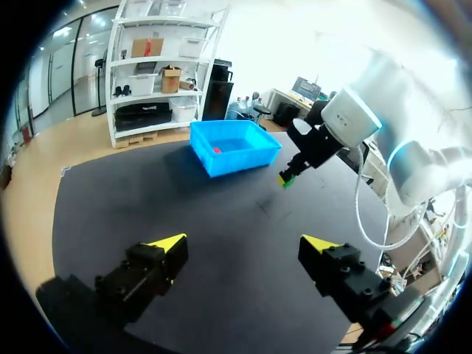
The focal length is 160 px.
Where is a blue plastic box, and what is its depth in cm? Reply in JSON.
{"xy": [251, 143], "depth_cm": 53.7}
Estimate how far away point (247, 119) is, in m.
2.102
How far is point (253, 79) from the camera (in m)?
2.173
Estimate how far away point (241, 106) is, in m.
2.148
